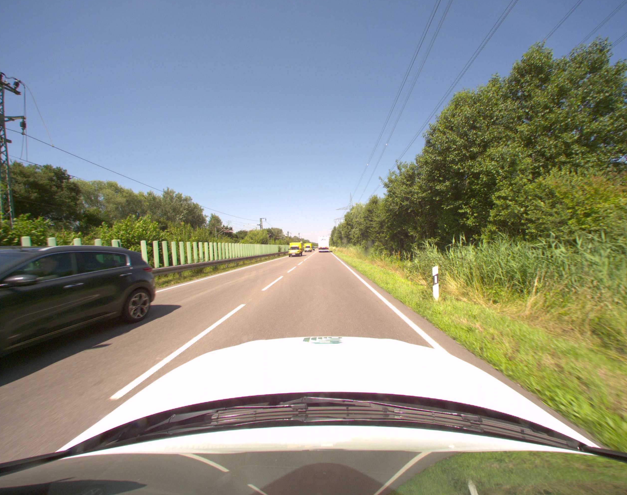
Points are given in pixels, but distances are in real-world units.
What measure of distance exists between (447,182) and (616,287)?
27.7 ft

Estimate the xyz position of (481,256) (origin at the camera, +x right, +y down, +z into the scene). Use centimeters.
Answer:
(522, 27, 737)

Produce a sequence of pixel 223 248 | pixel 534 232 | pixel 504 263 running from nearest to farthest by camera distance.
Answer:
pixel 504 263, pixel 534 232, pixel 223 248

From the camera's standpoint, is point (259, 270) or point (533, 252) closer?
point (533, 252)

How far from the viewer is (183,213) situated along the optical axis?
6972cm

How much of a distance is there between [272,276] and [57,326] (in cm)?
902

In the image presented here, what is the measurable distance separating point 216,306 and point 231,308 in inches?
22.7

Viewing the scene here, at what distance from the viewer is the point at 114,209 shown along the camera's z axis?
5107 centimetres

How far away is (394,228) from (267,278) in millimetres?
14694

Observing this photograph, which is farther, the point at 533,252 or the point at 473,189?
the point at 473,189

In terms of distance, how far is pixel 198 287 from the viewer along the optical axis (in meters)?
9.65

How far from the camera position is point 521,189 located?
314 inches

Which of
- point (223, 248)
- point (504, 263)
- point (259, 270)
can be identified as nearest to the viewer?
point (504, 263)

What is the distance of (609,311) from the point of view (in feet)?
11.8

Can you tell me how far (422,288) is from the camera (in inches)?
223

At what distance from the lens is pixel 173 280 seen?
6583 millimetres

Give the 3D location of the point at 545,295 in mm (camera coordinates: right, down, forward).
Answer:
(5079, 1027, 5149)

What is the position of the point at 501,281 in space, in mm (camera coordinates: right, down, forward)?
(5469, 985, 6887)

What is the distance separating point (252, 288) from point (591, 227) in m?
10.0

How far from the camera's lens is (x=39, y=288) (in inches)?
140

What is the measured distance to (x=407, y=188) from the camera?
49.9 feet

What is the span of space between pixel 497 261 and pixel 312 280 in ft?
22.2

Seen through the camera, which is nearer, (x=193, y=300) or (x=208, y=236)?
(x=193, y=300)
